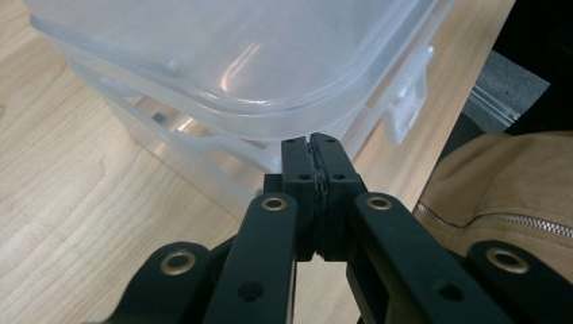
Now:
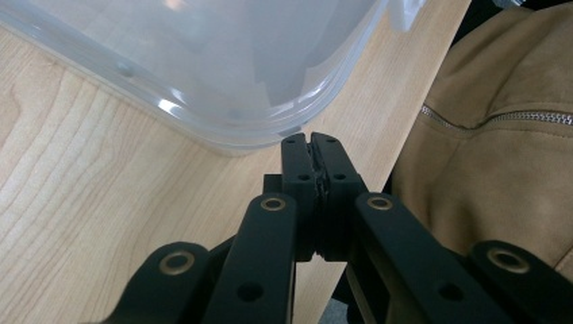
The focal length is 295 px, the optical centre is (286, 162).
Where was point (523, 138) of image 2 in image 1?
[501, 236]
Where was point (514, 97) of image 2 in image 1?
[492, 202]
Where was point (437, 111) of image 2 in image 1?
[432, 209]
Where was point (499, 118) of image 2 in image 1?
[481, 218]
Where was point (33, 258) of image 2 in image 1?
[79, 295]
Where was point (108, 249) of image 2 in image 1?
hidden
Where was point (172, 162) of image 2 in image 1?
[207, 226]
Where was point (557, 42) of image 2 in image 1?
[523, 162]
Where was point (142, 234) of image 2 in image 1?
hidden
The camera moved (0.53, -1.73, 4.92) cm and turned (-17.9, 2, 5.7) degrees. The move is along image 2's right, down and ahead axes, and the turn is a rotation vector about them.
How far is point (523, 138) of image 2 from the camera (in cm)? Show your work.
In image 1: (501, 236)
Lens distortion: small
With the camera's turn undone = (501, 236) rotated by (17.9, -2, -5.7) degrees = (484, 122)
Disparity in x = 484 − 523 = -39 px
Pixels from centre = 484 − 286 = 198 px
Depth = (focal length × move right − pixels from centre × move ahead) / disparity = (295 × 0.53 − 198 × 4.92) / (-39) = (156.35 − 974.16) / (-39) = -817.81 / (-39) = 21.0 cm
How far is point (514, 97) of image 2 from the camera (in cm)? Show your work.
In image 1: (492, 202)
Lens distortion: small
With the camera's turn undone = (492, 202) rotated by (17.9, -2, -5.7) degrees = (479, 89)
Disparity in x = 479 − 514 = -35 px
Pixels from centre = 479 − 286 = 193 px
Depth = (focal length × move right − pixels from centre × move ahead) / disparity = (295 × 0.53 − 193 × 4.92) / (-35) = (156.35 − 949.56) / (-35) = -793.21 / (-35) = 22.7 cm
